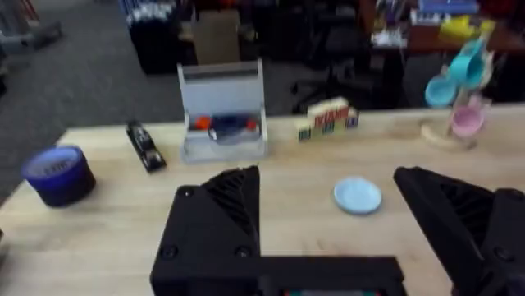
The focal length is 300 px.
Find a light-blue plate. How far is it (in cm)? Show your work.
Position in the image: (356, 196)
Edges: (333, 195), (381, 195)
Apparent size = 381 − 333 = 48 px
Actual size ≈ 8.2 cm
Depth = focal length × actual size ÷ apparent size = 300 × 8.2 ÷ 48 = 51.2 cm
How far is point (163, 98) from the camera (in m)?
2.72
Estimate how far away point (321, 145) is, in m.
0.65
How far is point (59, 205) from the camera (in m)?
0.55
